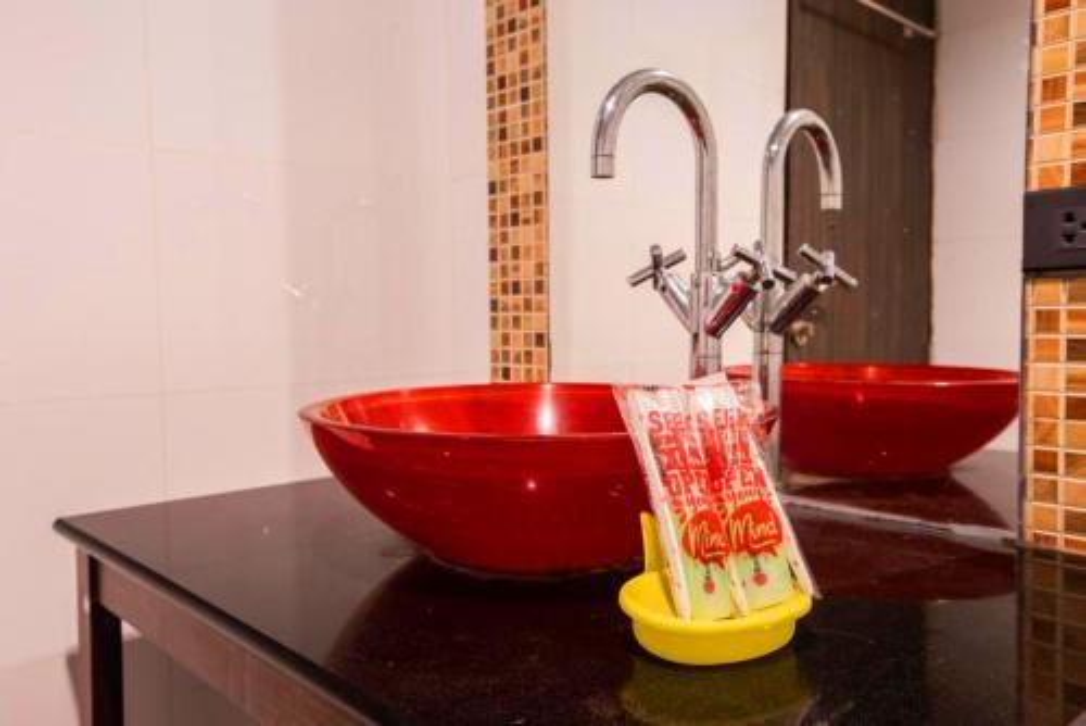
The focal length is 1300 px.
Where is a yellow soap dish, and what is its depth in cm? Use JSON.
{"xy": [700, 631], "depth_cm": 90.0}
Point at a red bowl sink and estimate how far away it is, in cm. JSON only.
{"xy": [494, 472], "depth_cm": 100.6}
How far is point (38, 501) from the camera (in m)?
1.382
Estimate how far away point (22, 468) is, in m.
1.368
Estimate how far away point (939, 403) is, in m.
1.249
